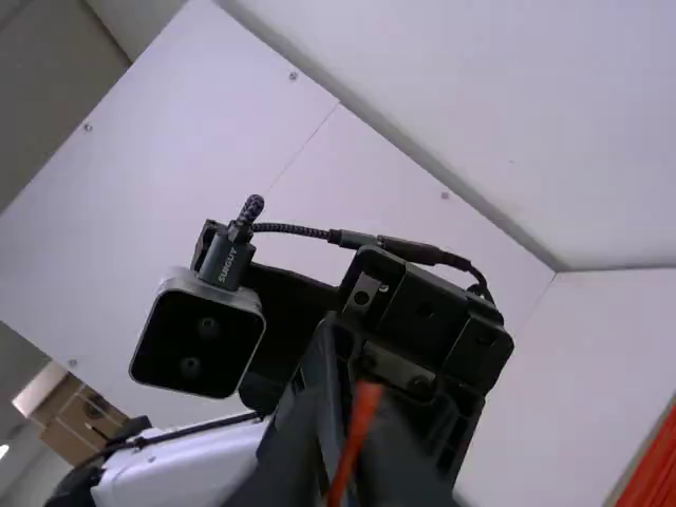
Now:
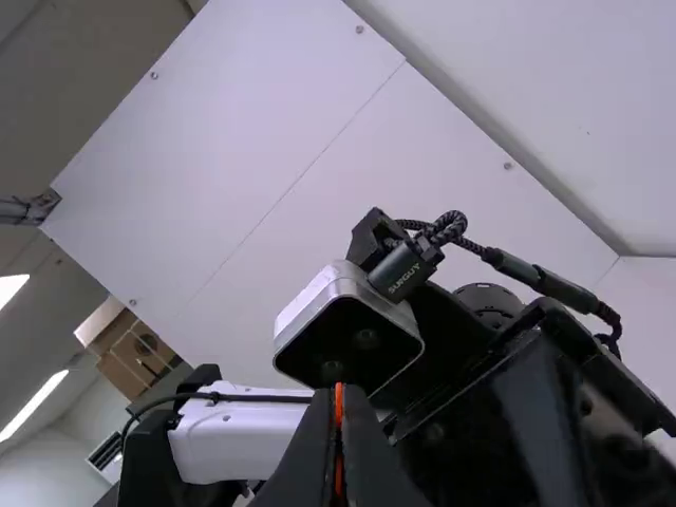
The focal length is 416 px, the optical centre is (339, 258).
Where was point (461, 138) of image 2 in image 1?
[398, 173]
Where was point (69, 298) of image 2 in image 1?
[6, 364]
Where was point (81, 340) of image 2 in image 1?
[21, 410]
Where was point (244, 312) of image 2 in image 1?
hidden
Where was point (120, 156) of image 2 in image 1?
[53, 211]
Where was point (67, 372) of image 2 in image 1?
[7, 447]
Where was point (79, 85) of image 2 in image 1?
[11, 139]
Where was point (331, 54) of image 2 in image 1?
[266, 100]
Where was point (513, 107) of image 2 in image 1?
[443, 141]
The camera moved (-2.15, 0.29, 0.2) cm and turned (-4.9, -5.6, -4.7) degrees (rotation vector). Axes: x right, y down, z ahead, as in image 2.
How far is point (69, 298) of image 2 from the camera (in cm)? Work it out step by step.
In image 1: (6, 364)
Lens distortion: small
Without the rotation = (6, 364) rotated by (4.9, 5.6, 4.7) degrees = (67, 297)
Disparity in x = 67 − 69 = -2 px, too small to triangulate
Depth by eye ≈ 332.8 cm
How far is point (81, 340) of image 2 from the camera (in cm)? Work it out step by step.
In image 1: (21, 410)
Lens distortion: small
Without the rotation = (21, 410) rotated by (4.9, 5.6, 4.7) degrees = (79, 340)
Disparity in x = 79 − 81 = -2 px, too small to triangulate
Depth by eye ≈ 270.9 cm
